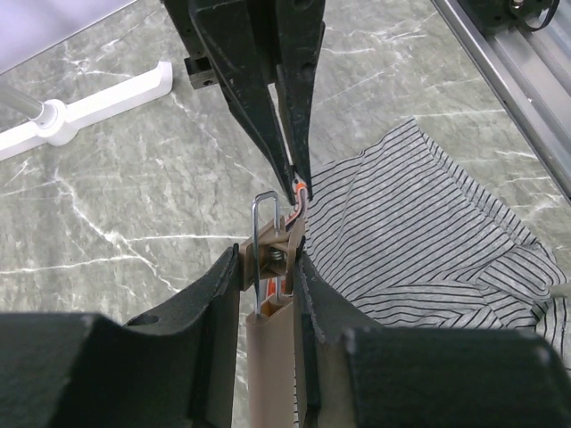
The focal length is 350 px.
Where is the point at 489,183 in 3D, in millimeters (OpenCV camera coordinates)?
(181, -29, 306)

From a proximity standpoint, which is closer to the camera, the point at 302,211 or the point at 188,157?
the point at 302,211

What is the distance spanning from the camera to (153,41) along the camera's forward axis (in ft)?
1.61

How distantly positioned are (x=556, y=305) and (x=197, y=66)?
0.956ft

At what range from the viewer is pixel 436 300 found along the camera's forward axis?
0.941 ft

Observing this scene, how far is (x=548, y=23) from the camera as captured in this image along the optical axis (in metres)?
0.31

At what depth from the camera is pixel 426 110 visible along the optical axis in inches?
13.54

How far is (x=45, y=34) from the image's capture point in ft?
1.94

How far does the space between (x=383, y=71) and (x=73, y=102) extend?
0.40 m

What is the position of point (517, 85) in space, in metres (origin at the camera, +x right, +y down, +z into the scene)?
(0.219, -0.124, 0.325)

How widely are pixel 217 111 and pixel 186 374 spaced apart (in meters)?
0.39

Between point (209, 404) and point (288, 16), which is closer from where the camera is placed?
point (209, 404)

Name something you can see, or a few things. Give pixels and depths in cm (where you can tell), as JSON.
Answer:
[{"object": "light-brown wooden hanger", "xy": [268, 366]}, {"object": "metal-sprung clip", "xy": [277, 236], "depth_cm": 15.3}]

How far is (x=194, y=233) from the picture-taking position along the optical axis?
37.5 centimetres

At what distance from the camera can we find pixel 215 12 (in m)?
0.13

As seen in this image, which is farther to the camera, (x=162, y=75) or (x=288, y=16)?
(x=162, y=75)

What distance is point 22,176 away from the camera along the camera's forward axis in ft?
1.58

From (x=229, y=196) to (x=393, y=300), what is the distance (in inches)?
7.68
